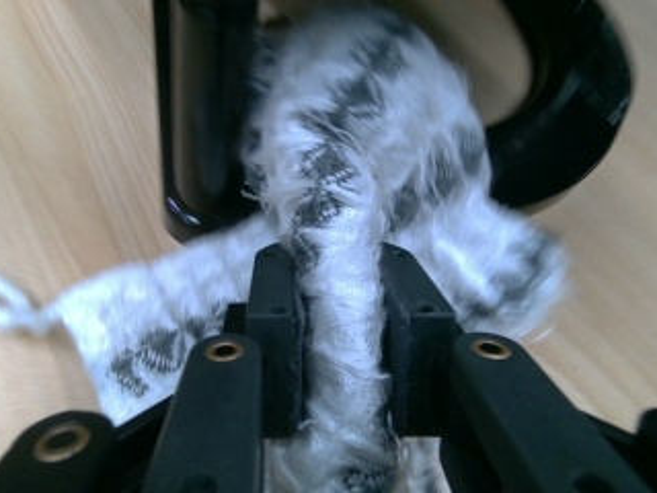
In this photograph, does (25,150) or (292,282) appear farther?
(25,150)

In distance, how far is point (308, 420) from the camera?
0.259 ft

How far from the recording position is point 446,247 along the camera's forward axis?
0.355 ft

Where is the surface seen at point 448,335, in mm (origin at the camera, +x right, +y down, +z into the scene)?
(19, 15, 75)

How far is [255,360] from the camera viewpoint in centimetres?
6.6

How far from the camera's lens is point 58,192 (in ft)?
0.433

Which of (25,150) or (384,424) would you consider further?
(25,150)

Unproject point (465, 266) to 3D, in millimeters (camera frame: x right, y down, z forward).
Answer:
(32, 5, 108)

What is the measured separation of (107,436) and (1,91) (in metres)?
0.146

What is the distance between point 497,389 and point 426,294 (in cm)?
2.2

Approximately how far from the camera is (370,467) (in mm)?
78

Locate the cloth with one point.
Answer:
[341, 206]

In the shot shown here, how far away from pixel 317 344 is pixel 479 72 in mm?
187

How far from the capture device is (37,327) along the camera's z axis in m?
0.112

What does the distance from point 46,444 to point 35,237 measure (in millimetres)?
91

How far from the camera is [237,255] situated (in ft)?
0.327

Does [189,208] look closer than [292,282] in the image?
No

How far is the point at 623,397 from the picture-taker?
15.5 centimetres
